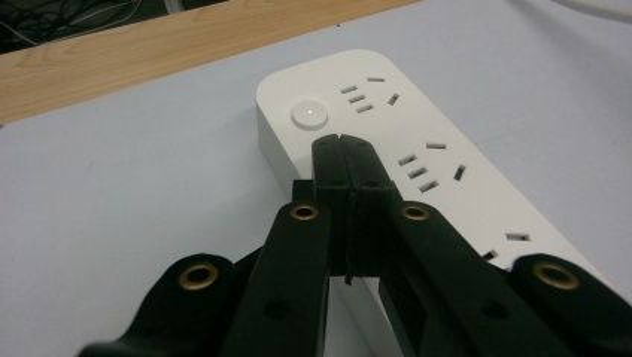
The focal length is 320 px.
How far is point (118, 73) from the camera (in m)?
0.222
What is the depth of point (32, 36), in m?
1.329
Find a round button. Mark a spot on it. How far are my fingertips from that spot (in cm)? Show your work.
Where the fingertips would meet: pixel (345, 184), depth ≈ 11.2 cm
Round button: pixel (310, 118), depth ≈ 13.2 cm
Forward = object depth - fingertip depth = 13.2 - 11.2 = 2.0 cm
Right of the fingertips ≈ -1.2 cm
Down from the fingertips ≈ -2.7 cm
Straight-line distance = sqrt(forward^2 + right^2 + down^2) = sqrt(2.0^2 + (-1.2)^2 + (-2.7)^2) = 3.6 cm
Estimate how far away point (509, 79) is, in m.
0.201
